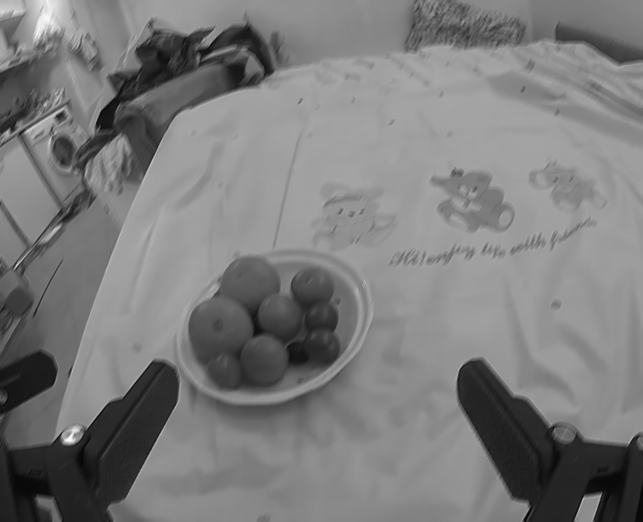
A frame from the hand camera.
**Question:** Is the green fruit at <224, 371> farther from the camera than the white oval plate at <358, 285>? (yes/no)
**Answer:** No

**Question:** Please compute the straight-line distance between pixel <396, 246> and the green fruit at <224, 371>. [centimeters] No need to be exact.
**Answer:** Approximately 23 centimeters

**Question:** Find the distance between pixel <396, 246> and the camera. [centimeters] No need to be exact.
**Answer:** Approximately 38 centimeters

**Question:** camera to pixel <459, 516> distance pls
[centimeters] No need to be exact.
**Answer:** Approximately 16 centimeters

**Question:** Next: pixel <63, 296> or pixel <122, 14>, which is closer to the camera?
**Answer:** Pixel <63, 296>

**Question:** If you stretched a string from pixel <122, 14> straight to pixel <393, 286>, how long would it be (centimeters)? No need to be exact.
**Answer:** Approximately 411 centimeters

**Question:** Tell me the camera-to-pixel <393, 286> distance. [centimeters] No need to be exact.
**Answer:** Approximately 34 centimeters

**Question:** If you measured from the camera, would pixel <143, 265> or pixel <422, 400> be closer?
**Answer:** Pixel <422, 400>

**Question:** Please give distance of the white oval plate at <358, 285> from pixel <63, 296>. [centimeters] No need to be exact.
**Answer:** Approximately 165 centimeters

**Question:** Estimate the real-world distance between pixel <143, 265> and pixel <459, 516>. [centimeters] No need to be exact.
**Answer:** Approximately 43 centimeters

